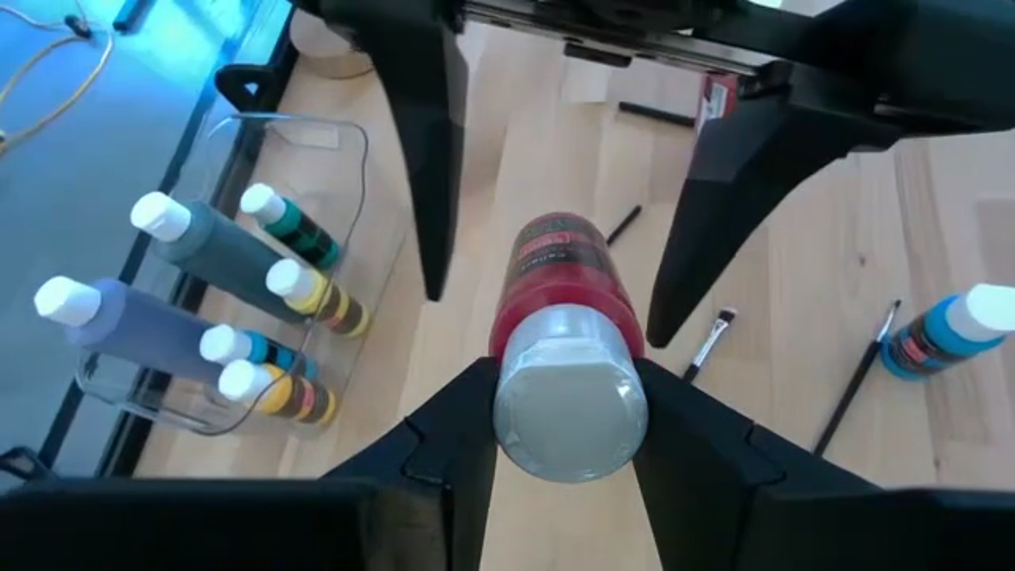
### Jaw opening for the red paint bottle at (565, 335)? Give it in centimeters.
3.2 cm

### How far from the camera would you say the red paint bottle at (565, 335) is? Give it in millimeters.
91 mm

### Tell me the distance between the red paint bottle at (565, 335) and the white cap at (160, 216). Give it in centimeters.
34.5 cm

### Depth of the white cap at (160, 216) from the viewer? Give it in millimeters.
333 mm

